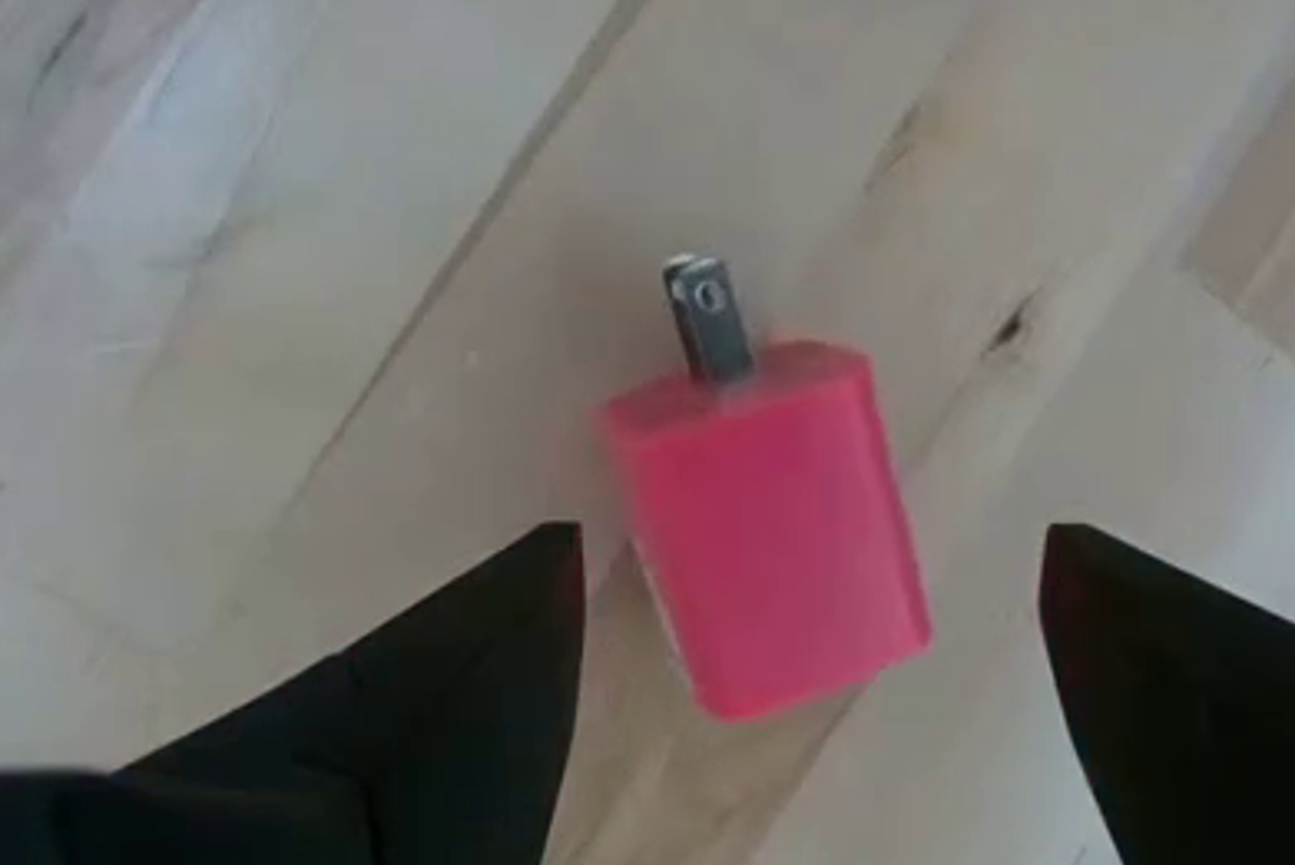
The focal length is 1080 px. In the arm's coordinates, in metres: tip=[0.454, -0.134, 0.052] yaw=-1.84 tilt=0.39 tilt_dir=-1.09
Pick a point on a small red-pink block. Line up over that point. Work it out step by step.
Small red-pink block: pixel (766, 541)
Where the gripper would land: (759, 534)
Offset right in the image ≈ 0.001 m
Offset up in the image ≈ -0.002 m
Image right, in the arm's axes = (cos(yaw), sin(yaw)) = (cos(-1.84), sin(-1.84)) = (-0.266, -0.964)
Image up, in the arm's axes = (-sin(yaw), cos(yaw)) = (0.964, -0.266)
Move = offset right × image right + offset up × image up = 0.001 × (-0.266, -0.964) + (-0.002) × (0.964, -0.266) = (-0.002, 0.000) m
Goal = tip + move = (0.454, -0.134) + (-0.002, 0.000) = (0.452, -0.134) m
Length of the move = √((-0.002)² + 0.000²) = 0.002 m
Lined up before moving (within 0.02 m)? 0.002 < 0.02, so yes
